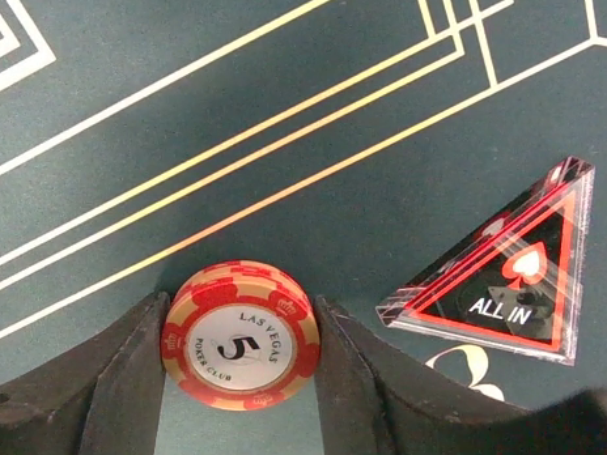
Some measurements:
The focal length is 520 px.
| gripper lateral delta to the dark red triangular marker at (502, 289) (centimeters; use signs: + is right) | 8 |
